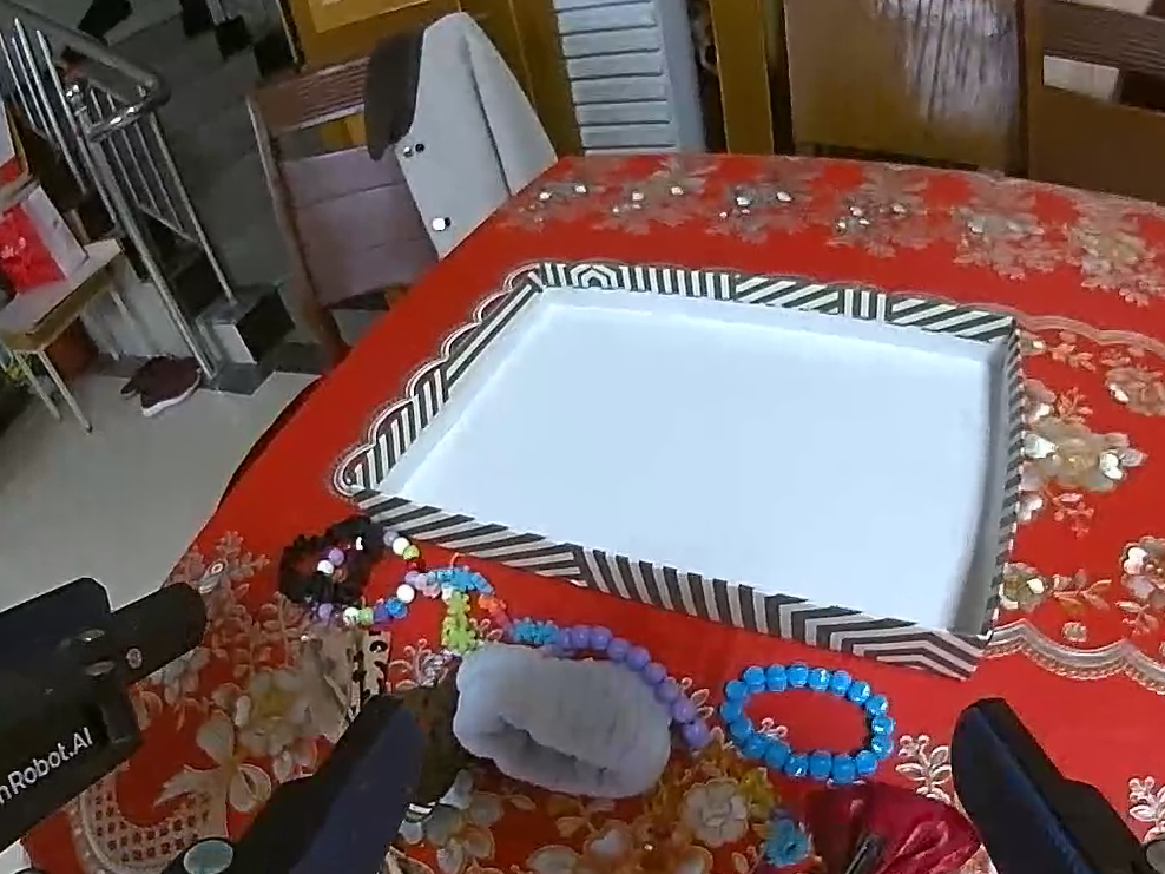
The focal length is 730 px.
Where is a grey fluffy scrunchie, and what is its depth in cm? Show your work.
Position in the image: (578, 729)
Edges: (457, 704), (670, 743)
Size in the image = √((670 − 457)² + (743 − 704)²) = 217 px
True size ≈ 8.0 cm
Depth = focal length × true size / size in the image = 730 × 8.0 / 217 = 26.9 cm
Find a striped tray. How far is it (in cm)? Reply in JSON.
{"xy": [453, 378], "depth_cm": 43.6}
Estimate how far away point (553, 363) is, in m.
0.471
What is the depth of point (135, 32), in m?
2.146
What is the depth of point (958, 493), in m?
0.355
